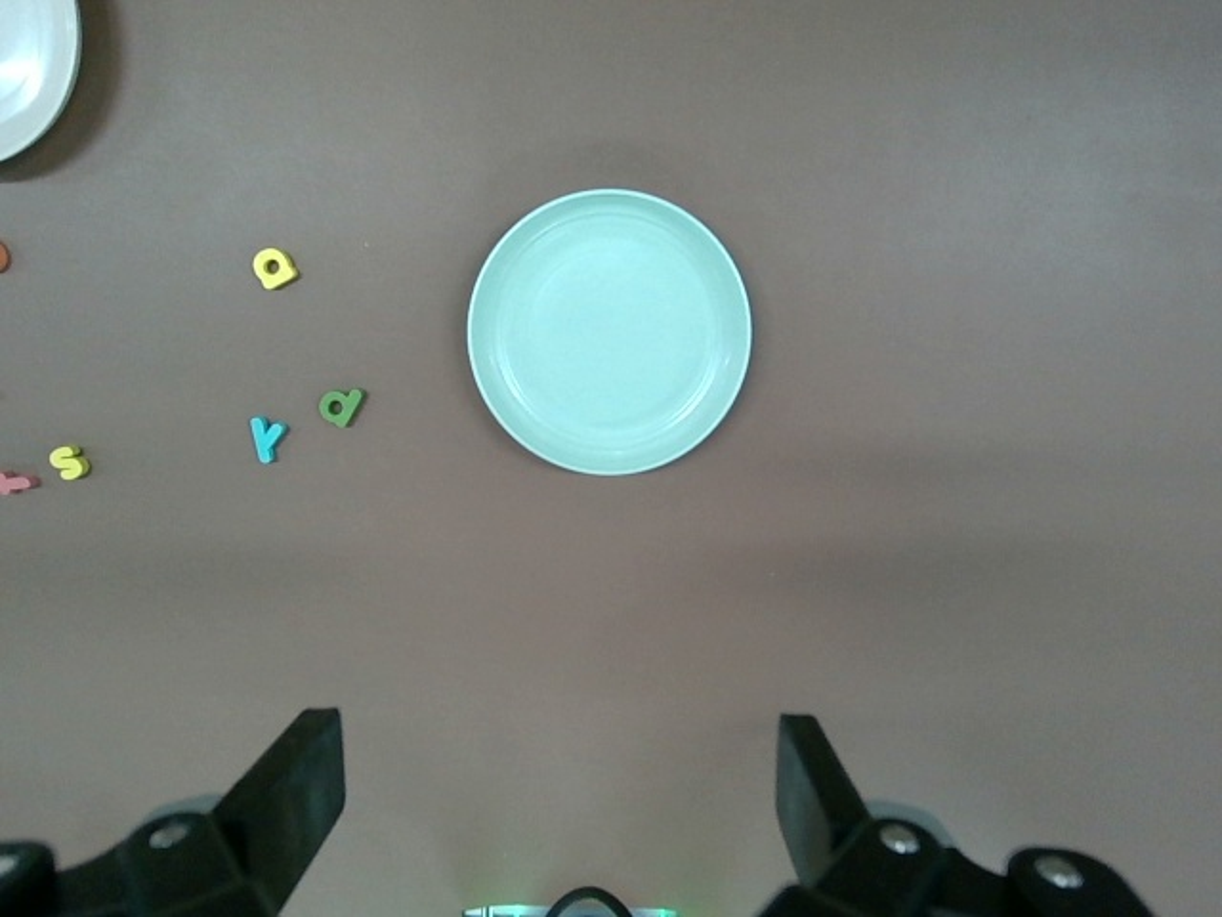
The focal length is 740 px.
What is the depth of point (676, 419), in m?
0.548
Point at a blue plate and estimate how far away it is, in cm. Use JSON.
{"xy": [608, 323], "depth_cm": 53.6}
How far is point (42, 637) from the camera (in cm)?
59.2
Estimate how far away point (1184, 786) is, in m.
0.644
